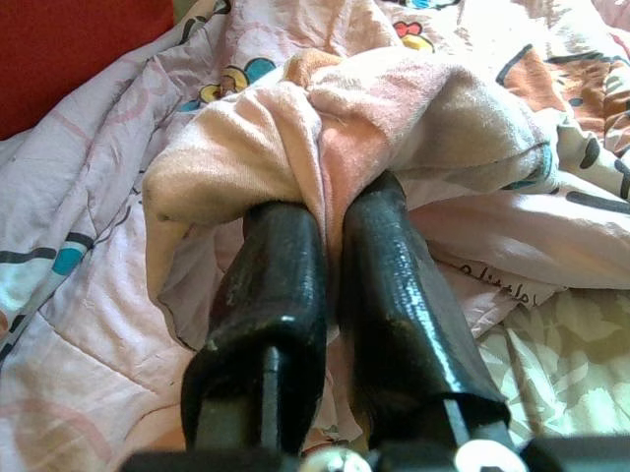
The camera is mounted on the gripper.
Operator: What is the depth value of the spot at [574, 107]? Use meters.
Robot: Approx. 0.466 m
Operator: In terms of distance from the camera, does the spot at [516, 30] exceed the spot at [257, 121]?
Robot: Yes
Operator: Estimate the real-world distance between the spot at [516, 30] and the spot at [257, 121]. Use meters.
Robot: Approx. 0.621 m
Operator: How far away from the viewer does the spot at [112, 74] sit? Use meters.
Robot: Approx. 0.482 m
Operator: From where this photo was taken, how far away is the spot at [467, 283]? Use meters.
Robot: Approx. 0.321 m
Operator: At what distance from the camera does the spot at [415, 81] appear? Use meters.
Robot: Approx. 0.084 m
